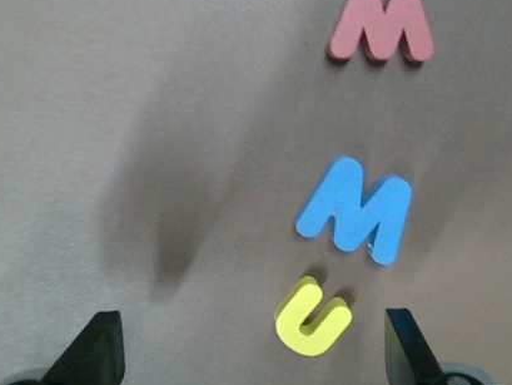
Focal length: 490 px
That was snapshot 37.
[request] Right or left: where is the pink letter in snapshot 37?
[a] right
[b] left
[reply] [a]
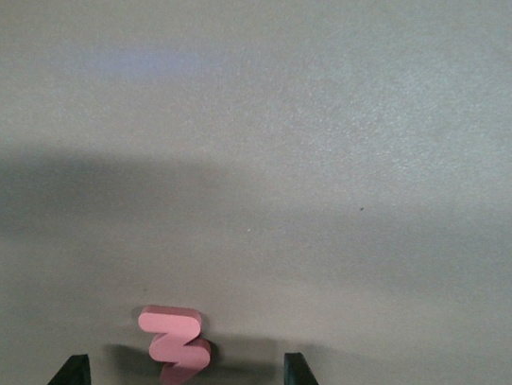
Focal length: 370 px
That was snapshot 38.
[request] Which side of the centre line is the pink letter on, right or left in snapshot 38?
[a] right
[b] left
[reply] [b]
